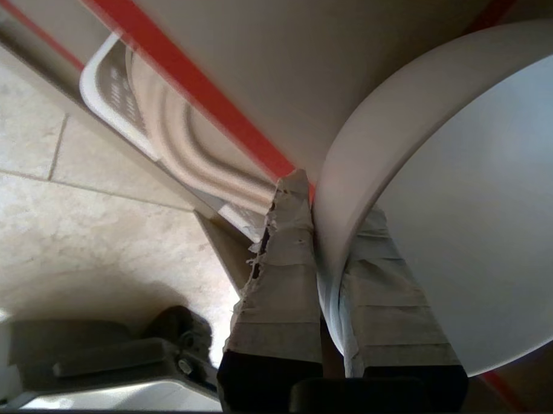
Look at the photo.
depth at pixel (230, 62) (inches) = 5
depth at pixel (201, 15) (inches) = 4
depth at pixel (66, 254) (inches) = 25
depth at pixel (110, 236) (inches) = 26
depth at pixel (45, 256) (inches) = 24
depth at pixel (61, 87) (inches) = 17
